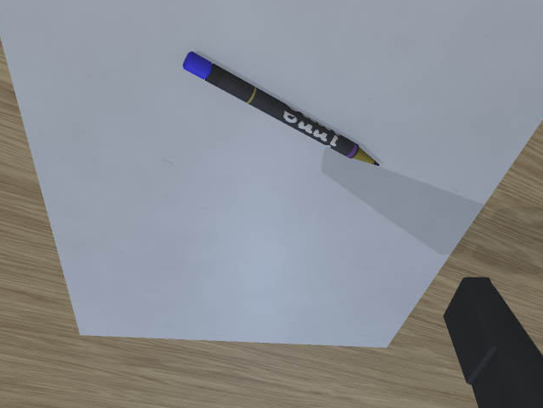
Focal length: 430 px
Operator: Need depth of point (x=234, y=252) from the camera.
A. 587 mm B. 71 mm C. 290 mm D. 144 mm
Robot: C.
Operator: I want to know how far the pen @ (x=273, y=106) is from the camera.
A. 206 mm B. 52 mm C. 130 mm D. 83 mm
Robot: A.
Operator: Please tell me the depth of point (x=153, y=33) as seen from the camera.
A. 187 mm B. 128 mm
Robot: A.
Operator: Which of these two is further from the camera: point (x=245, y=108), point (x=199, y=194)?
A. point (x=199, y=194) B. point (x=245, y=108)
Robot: A.
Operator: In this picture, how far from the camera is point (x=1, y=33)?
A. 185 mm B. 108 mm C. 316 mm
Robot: A.
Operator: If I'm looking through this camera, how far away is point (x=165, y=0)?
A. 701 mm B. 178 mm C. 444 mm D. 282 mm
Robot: B.
